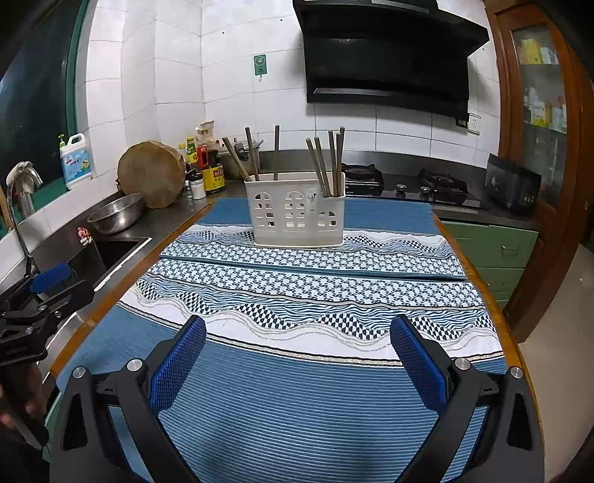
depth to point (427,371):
7 centimeters.
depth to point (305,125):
111 centimeters.
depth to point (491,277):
79 centimeters.
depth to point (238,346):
28 centimeters.
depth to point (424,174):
96 centimeters.
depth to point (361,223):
56 centimeters.
